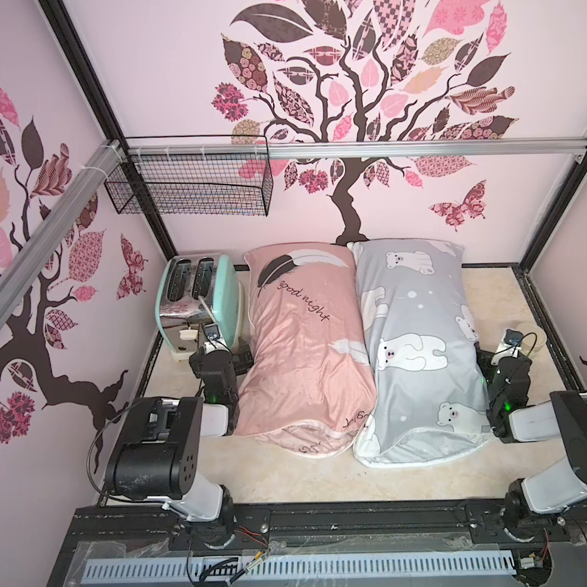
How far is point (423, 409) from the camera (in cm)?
83.3
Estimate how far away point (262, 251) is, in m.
1.193
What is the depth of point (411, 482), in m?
0.813
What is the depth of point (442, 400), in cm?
82.7
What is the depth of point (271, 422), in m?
0.838
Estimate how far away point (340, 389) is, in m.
0.822
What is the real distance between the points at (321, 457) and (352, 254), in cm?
60.4
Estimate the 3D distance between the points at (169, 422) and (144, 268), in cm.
69.9
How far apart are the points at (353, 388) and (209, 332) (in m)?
0.343
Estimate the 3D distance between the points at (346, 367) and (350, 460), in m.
0.216
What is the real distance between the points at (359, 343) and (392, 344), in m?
0.082
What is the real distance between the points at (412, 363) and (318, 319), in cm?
25.0
